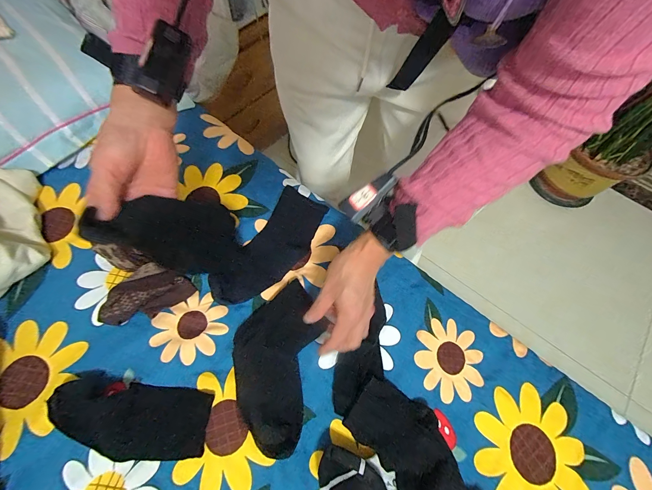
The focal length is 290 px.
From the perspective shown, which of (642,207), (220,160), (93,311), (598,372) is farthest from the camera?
(642,207)

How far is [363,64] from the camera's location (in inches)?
15.08

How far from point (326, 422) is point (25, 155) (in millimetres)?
650

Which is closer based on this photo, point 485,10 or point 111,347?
point 485,10

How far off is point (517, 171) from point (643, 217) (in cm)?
163.8

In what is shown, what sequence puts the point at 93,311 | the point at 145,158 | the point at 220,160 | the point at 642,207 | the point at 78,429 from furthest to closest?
the point at 642,207, the point at 220,160, the point at 93,311, the point at 78,429, the point at 145,158

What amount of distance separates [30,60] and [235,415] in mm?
668

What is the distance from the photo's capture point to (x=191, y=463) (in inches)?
14.34

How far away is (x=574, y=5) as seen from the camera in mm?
177

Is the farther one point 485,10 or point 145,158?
point 145,158

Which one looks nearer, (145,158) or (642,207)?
(145,158)

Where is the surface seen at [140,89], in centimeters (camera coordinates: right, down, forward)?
(-16.5, -13.8, 25.9)

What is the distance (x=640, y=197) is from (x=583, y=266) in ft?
1.306

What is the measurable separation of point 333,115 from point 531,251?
4.621 ft

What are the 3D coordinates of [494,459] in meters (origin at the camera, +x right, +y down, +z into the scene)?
(0.220, 0.280, 0.381)

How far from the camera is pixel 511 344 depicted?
0.445 metres

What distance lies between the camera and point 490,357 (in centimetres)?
43.3

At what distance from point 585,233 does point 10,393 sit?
6.466 ft

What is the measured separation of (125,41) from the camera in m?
0.280

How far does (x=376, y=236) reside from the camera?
0.319 m

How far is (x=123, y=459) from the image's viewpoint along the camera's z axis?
1.201 feet

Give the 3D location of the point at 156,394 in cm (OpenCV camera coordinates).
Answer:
(-22.9, 20.3, 39.3)

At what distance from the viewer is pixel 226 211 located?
1.621 ft
